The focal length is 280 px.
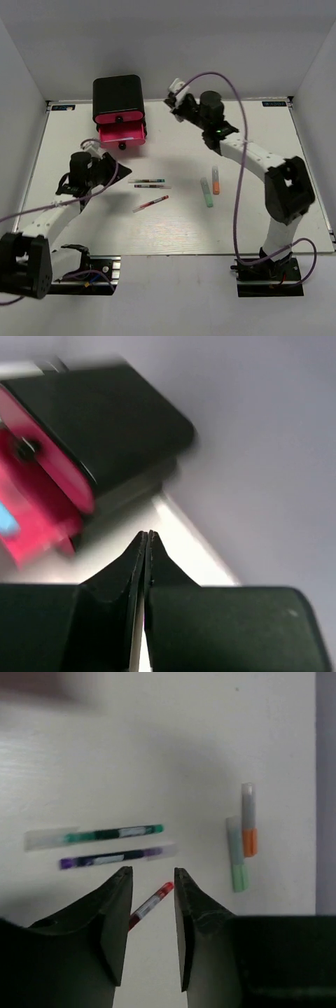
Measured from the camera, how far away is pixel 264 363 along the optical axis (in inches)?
13.49

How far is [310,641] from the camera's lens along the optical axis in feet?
0.100

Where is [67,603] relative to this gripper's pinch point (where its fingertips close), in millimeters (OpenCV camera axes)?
(-1, -7, -117)

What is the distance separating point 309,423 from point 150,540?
0.968 ft

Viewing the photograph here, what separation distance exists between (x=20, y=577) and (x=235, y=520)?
1.107ft

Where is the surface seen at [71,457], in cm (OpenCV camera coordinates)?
(-9.5, -4.5, 26.7)

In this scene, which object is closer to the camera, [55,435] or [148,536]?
[148,536]

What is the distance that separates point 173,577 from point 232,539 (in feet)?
1.373

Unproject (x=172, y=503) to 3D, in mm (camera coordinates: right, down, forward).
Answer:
(9, -2, 543)

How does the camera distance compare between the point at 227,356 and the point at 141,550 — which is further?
the point at 227,356

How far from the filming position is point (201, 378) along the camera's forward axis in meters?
0.412

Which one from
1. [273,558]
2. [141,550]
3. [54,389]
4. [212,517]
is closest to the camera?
[141,550]

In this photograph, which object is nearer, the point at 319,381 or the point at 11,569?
the point at 319,381

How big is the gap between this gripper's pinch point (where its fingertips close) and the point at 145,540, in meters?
0.022

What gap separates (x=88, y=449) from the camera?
0.914 feet

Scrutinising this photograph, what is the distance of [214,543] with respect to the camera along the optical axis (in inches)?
20.44

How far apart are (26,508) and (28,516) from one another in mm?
12

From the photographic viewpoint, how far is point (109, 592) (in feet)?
0.231

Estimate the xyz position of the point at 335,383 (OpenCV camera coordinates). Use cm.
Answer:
(18.2, -13.0, 30.2)

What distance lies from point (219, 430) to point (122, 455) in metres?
0.185

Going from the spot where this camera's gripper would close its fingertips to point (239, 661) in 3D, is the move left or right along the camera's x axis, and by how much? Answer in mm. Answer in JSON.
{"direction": "right", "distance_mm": 18}

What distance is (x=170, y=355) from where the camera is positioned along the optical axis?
17.04 inches

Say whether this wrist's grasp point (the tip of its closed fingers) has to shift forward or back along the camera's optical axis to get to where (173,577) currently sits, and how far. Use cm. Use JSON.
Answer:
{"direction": "back", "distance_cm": 6.4}

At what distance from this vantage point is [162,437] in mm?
353

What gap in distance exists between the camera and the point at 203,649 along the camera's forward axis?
29mm

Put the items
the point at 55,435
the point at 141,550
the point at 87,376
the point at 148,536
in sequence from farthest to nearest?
1. the point at 87,376
2. the point at 55,435
3. the point at 148,536
4. the point at 141,550

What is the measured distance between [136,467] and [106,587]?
26.1cm
